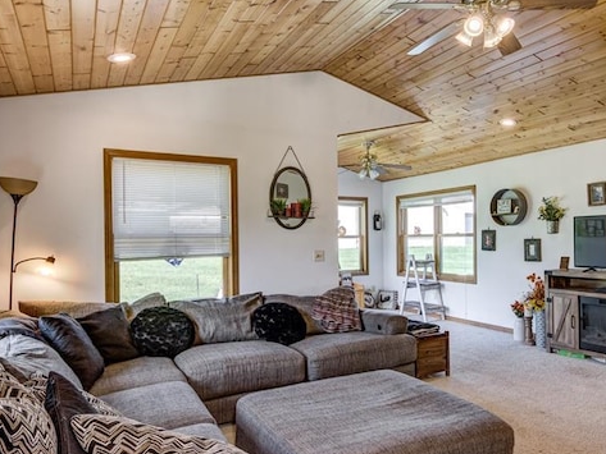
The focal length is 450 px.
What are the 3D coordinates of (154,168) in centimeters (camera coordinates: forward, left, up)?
(412, 130, 52)

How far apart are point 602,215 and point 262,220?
3696 mm

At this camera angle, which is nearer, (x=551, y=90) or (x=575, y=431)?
(x=575, y=431)

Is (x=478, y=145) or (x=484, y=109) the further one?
(x=478, y=145)

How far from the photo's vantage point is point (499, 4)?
2.34 metres

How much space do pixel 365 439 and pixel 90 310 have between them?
8.16ft

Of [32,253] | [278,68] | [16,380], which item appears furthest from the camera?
[278,68]

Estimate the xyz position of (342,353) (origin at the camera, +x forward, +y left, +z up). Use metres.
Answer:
(3.49, -0.32, -1.00)

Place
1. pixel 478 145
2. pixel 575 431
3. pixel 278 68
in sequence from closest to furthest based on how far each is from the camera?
pixel 575 431 < pixel 278 68 < pixel 478 145

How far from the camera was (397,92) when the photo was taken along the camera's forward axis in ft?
15.8

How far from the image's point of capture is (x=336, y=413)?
2240 millimetres

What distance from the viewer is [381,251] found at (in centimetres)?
844

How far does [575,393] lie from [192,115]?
417 centimetres

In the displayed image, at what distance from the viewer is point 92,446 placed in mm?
1295

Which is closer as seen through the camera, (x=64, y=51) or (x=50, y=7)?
(x=50, y=7)

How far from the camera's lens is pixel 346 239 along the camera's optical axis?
26.9 feet

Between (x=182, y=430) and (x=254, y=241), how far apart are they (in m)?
2.57

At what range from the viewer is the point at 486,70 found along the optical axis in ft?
13.1

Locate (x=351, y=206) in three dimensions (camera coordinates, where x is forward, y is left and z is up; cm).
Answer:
(826, -91, 37)

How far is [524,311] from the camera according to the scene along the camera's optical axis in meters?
5.41

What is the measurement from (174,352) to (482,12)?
3075mm

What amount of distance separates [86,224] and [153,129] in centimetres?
99

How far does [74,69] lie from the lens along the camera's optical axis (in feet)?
10.9
